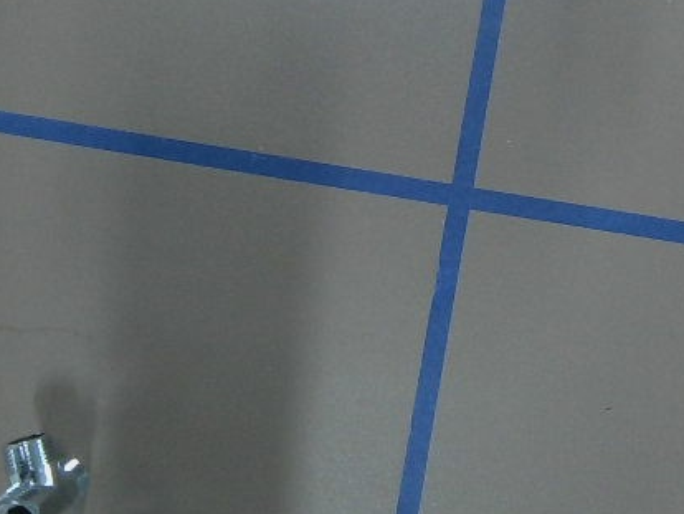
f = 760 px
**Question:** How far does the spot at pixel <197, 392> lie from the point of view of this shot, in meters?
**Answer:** 0.355

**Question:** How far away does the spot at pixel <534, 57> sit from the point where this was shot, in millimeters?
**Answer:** 337

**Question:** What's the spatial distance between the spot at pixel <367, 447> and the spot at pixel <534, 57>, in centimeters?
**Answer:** 19.3

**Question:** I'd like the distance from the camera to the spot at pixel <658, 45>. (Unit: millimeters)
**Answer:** 335

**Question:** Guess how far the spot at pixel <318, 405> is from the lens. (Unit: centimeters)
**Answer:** 35.3

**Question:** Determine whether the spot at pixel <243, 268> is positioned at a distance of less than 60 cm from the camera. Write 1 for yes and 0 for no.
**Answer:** 1

